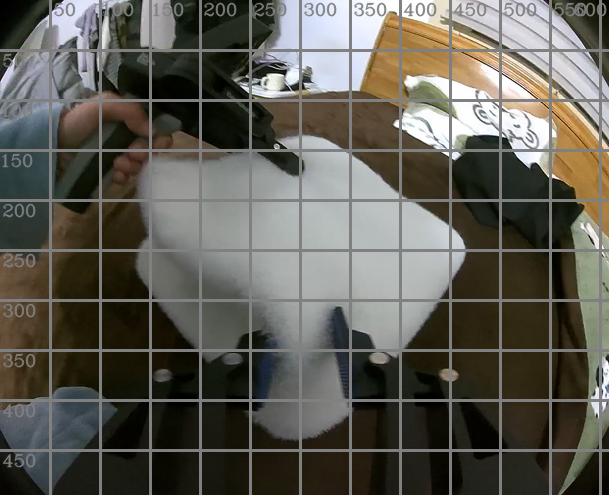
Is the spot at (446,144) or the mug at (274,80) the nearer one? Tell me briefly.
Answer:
The spot at (446,144), it seems.
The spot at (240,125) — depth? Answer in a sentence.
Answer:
Its depth is about 0.152 meters.
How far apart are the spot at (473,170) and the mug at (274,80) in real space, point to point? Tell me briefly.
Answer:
Estimated: 1.034 meters.
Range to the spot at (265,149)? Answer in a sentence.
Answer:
It's roughly 0.197 meters from the lens.
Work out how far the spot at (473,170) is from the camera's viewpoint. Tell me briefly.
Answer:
Roughly 0.402 meters.
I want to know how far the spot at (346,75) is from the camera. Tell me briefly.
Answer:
Looks like 1.001 meters.
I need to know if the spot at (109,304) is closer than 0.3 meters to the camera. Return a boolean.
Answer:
True
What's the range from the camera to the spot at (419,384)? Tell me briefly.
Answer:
Somewhere near 0.061 meters.
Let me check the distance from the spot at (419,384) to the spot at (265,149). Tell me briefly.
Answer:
Somewhere around 0.206 meters.
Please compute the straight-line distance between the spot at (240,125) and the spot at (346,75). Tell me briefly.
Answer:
Just about 1.258 meters.
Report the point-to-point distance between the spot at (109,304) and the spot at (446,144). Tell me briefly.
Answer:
About 0.866 meters, straight-line.
